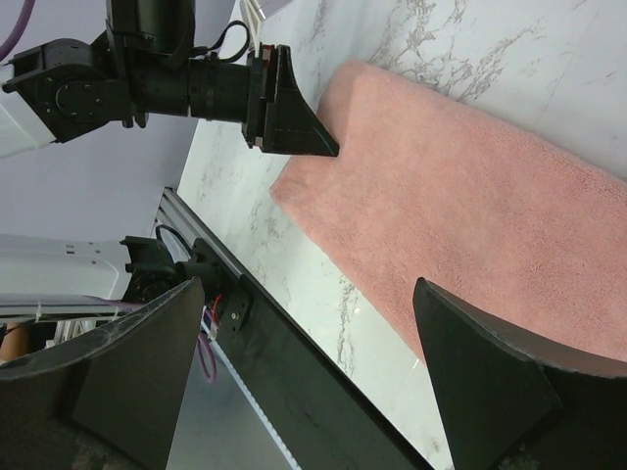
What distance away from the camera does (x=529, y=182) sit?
0.261 meters

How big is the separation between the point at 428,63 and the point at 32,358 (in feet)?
1.251

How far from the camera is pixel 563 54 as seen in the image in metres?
0.278

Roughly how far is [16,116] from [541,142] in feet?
1.306

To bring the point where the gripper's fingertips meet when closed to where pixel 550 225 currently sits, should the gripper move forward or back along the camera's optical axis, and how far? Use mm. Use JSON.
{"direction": "forward", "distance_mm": 101}

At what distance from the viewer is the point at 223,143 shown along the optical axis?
64.1 centimetres

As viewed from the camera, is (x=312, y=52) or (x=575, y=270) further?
(x=312, y=52)

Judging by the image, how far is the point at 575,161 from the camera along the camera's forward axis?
0.242 m

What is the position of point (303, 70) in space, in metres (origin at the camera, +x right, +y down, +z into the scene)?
(-0.011, -0.218, 0.503)

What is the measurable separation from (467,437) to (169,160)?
795 millimetres

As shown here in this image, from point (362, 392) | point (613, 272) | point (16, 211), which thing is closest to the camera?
point (613, 272)

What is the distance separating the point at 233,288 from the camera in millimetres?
548

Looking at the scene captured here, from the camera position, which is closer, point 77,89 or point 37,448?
point 37,448

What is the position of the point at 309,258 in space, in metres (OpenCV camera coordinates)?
(-0.003, 0.027, 0.457)

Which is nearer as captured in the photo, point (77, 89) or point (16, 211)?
point (77, 89)

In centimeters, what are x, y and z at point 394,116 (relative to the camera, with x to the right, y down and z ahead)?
(7.6, -11.0, 35.1)

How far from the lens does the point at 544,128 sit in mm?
282

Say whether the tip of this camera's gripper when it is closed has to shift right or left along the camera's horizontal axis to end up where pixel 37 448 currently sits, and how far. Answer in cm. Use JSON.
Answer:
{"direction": "left", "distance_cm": 4.4}

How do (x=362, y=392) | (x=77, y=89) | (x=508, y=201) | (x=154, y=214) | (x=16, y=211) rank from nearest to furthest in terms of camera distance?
1. (x=508, y=201)
2. (x=77, y=89)
3. (x=362, y=392)
4. (x=16, y=211)
5. (x=154, y=214)

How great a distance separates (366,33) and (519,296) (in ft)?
1.068

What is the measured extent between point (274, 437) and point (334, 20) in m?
0.516

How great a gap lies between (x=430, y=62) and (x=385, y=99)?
57 mm

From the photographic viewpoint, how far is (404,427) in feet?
1.116

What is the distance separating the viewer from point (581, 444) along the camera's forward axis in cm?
6.1

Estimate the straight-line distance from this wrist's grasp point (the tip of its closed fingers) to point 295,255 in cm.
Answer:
32.7

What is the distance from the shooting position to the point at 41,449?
6.5 cm

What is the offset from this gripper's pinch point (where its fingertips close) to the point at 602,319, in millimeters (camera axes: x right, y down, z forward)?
(175, 29, 77)
